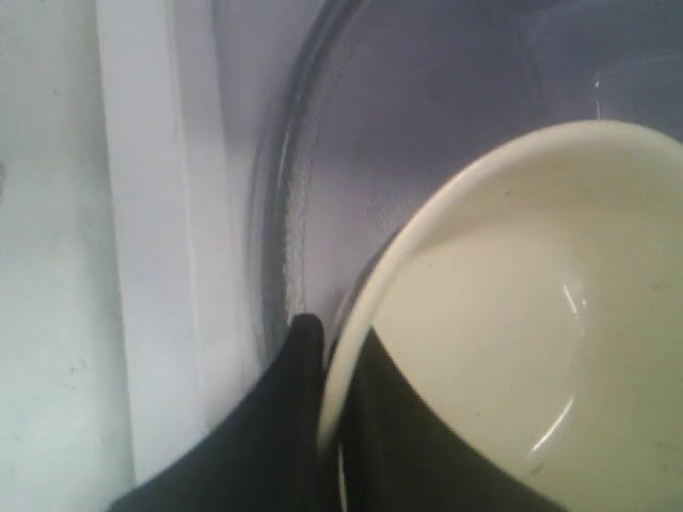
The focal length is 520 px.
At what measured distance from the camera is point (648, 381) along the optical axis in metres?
0.150

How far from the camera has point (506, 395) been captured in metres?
0.155

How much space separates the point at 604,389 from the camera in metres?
0.156

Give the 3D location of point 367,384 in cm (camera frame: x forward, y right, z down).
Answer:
(9.2, 0.5, 2.7)

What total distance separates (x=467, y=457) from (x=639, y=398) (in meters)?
0.105

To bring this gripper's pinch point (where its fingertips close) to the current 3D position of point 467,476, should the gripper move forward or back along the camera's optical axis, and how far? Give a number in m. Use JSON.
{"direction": "back", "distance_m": 0.054}

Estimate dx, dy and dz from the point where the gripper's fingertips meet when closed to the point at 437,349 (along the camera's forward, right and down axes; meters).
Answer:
(0.029, 0.026, -0.001)

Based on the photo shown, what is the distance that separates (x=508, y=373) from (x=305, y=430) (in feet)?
0.312

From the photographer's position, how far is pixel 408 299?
145mm

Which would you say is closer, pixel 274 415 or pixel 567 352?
pixel 274 415

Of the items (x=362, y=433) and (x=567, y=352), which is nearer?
(x=362, y=433)

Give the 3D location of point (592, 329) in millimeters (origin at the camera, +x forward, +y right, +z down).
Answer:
(158, 75, 29)

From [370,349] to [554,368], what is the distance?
8.1 centimetres

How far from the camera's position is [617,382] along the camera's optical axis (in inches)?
6.08

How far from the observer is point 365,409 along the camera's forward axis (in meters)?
0.085

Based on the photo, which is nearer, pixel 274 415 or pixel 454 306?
pixel 274 415

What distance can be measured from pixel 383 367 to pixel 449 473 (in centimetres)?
3.1

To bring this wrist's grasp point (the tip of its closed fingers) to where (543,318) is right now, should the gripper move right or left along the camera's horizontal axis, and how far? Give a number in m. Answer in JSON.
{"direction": "right", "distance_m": 0.059}

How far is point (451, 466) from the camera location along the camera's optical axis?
0.226 feet

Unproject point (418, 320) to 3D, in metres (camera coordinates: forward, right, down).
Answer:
(0.147, 0.022, 0.024)

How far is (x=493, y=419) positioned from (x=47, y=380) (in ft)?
0.403

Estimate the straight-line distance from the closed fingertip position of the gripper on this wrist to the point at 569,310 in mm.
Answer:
78

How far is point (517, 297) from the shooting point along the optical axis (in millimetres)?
153

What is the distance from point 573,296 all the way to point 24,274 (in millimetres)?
152

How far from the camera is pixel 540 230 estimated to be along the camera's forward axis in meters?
0.150
